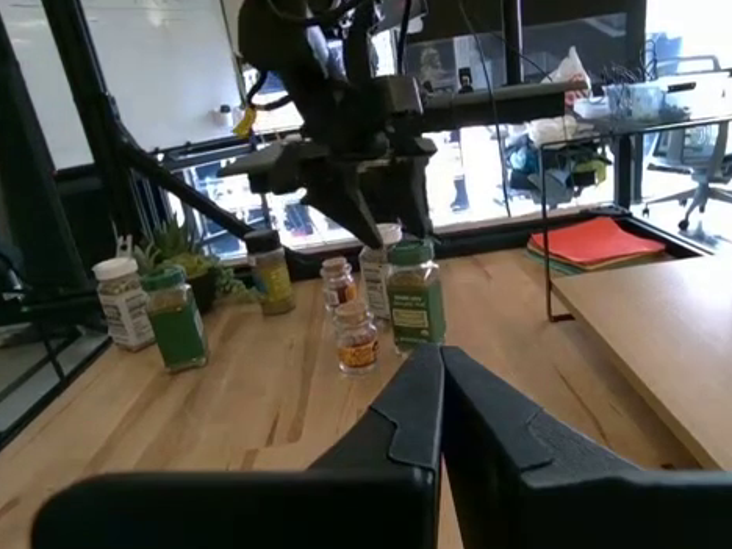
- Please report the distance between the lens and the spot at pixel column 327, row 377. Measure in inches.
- 19.2 inches
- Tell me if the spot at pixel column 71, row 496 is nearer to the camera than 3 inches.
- Yes
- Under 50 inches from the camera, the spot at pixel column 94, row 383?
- Yes
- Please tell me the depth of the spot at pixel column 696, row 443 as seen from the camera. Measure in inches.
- 10.5 inches
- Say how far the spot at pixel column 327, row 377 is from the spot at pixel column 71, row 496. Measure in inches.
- 18.1 inches
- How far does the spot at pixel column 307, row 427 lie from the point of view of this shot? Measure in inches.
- 16.4 inches
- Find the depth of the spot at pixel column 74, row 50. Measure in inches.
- 26.3 inches
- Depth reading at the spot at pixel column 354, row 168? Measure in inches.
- 16.5 inches
